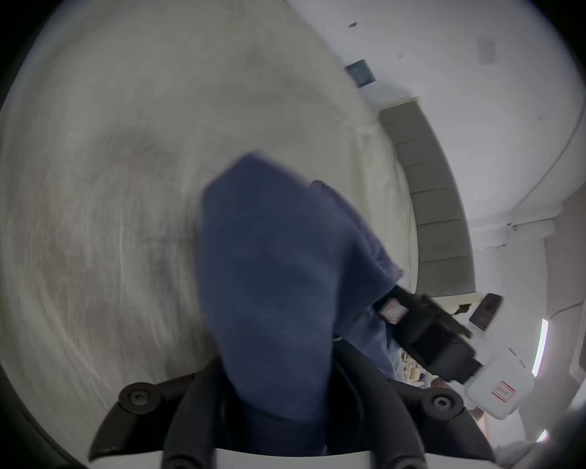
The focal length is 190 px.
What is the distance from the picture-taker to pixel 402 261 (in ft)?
1.378

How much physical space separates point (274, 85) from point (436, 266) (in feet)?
2.760

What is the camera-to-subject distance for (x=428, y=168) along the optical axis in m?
0.722

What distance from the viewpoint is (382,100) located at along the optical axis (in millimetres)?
928

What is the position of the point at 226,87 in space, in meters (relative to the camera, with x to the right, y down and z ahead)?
(-0.043, -0.096, 0.094)

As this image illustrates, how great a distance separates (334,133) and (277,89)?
11.0 centimetres

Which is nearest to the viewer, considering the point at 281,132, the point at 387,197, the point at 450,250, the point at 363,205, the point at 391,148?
the point at 281,132

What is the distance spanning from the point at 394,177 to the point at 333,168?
0.473m

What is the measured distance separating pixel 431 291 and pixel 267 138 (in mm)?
841

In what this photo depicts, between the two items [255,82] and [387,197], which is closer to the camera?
[255,82]

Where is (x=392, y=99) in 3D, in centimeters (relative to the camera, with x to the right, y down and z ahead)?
(63.3, -88.4, 90.6)

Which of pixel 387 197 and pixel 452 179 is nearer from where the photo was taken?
pixel 387 197

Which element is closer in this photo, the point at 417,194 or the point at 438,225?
the point at 438,225

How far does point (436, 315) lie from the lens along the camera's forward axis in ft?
0.377

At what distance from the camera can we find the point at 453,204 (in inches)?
24.55

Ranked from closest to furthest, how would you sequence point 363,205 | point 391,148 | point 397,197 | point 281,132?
point 281,132 < point 363,205 < point 397,197 < point 391,148

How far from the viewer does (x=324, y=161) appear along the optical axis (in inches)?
7.14

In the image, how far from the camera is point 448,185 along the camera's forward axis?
0.648 metres

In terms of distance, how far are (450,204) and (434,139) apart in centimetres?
37.2

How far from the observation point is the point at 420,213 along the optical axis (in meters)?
0.725

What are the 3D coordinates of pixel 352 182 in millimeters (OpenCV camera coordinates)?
(77, -68, 232)

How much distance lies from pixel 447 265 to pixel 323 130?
77.4cm

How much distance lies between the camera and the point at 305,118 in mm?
166
